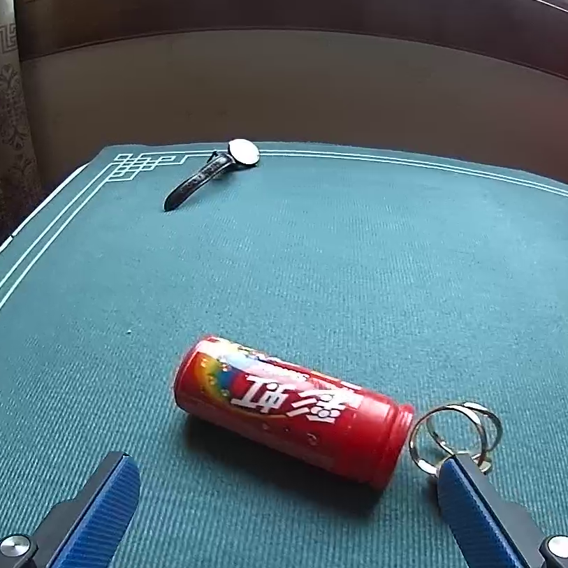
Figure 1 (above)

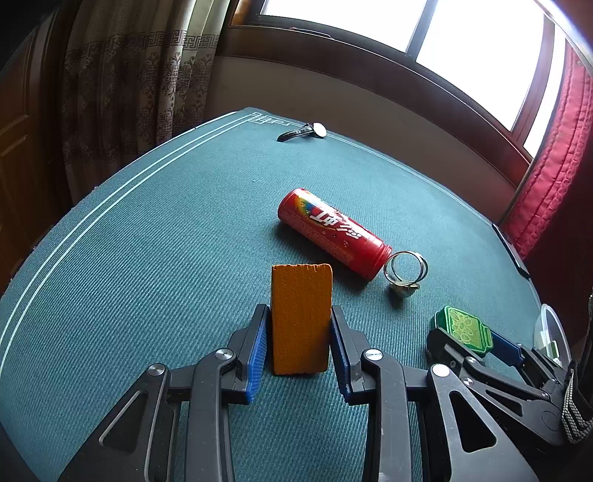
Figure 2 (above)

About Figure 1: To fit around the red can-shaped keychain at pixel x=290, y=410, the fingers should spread 3.2 cm.
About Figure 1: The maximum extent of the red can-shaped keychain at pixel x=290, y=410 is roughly 8.9 cm.
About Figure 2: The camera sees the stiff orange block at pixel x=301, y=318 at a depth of 10.6 cm.
